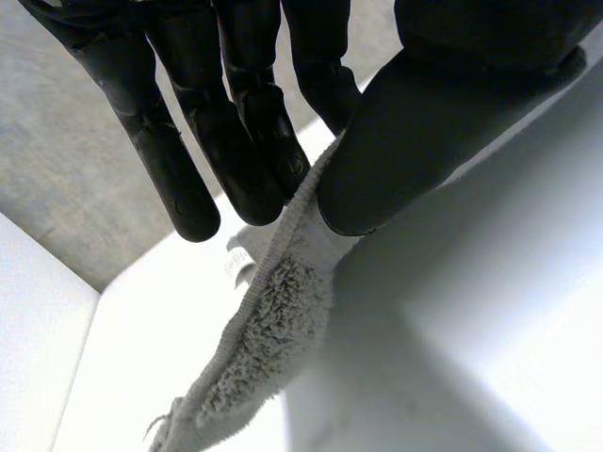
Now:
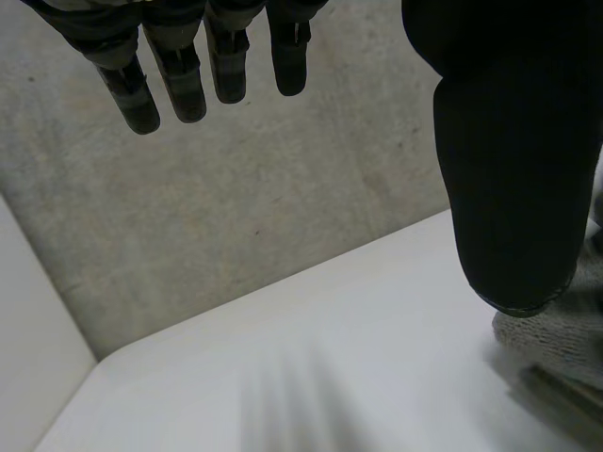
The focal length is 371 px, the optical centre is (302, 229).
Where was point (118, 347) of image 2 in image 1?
[114, 276]
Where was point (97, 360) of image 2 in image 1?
[99, 292]
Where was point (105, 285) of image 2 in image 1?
[81, 221]
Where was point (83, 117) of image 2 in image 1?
out of view
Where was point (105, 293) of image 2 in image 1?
[83, 228]
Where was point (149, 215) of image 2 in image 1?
[99, 139]
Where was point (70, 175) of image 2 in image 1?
out of view
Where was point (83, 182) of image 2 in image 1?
[15, 121]
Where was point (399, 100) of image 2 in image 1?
out of view
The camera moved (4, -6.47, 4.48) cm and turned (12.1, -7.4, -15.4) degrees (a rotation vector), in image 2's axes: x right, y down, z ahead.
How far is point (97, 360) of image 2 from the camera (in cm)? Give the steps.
Match in image 1: (99, 292)
Lens distortion: small
Corrected for the turn = (99, 292) rotated by (-12.1, 7.4, 15.4) degrees = (131, 319)
Parallax in y = 319 - 360 = -41 px
Pixels from centre = 319 - 229 = 90 px
Depth = (focal length * move down - pixels from centre * move ahead) / parallax = (371 * (-6.47) - 90 * 4.48) / (-41) = (-2400.37 - 403.2) / (-41) = -2803.57 / (-41) = 68.4 cm
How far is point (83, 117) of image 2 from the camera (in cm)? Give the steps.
Match in image 1: out of view, so can't triangulate
Depth ~ 60.2 cm
